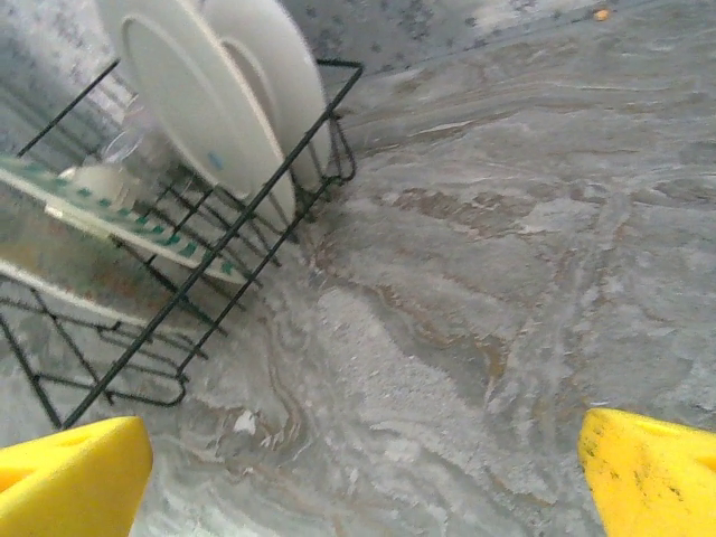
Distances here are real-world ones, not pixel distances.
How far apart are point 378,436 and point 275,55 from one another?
30.6 centimetres

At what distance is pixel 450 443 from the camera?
278 mm

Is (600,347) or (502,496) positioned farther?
(600,347)

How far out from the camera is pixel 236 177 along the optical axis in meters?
0.41

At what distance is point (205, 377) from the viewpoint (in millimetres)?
390

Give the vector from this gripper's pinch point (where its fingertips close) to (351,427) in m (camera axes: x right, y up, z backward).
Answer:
(-0.007, -0.078, -0.217)

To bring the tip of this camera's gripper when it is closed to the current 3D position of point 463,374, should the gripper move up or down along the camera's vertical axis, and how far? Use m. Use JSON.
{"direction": "down", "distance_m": 0.036}

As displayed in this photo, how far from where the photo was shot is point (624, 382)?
0.841 feet

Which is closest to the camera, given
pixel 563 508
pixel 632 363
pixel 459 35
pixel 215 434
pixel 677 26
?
pixel 563 508

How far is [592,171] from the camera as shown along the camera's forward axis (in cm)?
34.0

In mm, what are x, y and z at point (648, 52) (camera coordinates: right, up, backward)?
(253, 191, -379)

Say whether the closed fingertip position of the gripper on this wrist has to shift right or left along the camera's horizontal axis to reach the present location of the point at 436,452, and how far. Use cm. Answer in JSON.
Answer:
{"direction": "right", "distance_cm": 4.9}

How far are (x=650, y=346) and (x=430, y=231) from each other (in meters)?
0.18

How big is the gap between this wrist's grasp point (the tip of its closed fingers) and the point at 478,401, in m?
0.21

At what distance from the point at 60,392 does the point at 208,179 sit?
0.28 m

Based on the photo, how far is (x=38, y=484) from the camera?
6.4cm

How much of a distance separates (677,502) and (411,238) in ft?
1.04

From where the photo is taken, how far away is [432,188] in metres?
0.40

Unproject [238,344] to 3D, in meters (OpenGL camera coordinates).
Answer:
(-0.109, -0.068, -0.396)

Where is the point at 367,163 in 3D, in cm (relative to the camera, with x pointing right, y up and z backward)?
(0.8, 10.9, -45.3)

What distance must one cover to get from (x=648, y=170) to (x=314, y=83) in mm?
264

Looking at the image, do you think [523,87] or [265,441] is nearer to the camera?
[265,441]

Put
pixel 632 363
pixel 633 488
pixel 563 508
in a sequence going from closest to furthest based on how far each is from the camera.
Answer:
1. pixel 633 488
2. pixel 563 508
3. pixel 632 363

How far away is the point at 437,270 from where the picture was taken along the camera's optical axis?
0.35 meters

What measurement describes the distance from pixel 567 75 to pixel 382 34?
0.23m

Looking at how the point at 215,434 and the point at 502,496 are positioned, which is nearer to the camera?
the point at 502,496

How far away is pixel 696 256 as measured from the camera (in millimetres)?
276
